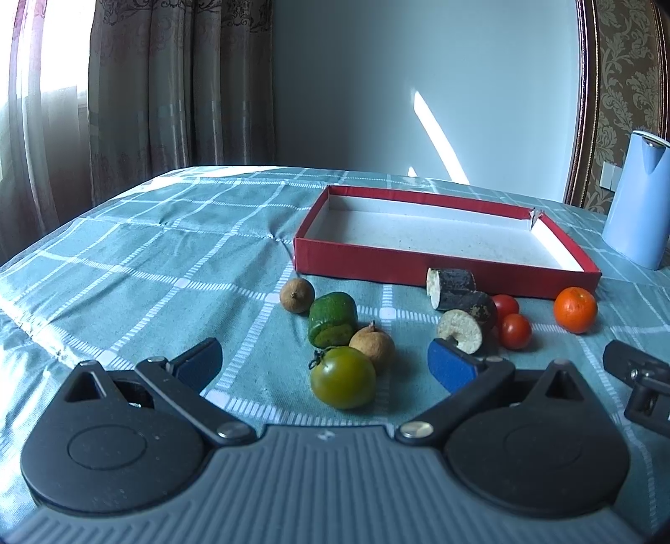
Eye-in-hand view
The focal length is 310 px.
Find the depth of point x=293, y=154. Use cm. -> About 130.6 centimetres from the camera.
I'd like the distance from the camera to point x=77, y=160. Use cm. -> It's about 61.3 centimetres away.
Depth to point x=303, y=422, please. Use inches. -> About 5.8 inches.
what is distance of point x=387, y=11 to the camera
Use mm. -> I'd say 873 millimetres.
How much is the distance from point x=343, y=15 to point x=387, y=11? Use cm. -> 18.2 centimetres or so.
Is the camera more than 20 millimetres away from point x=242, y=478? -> Yes.
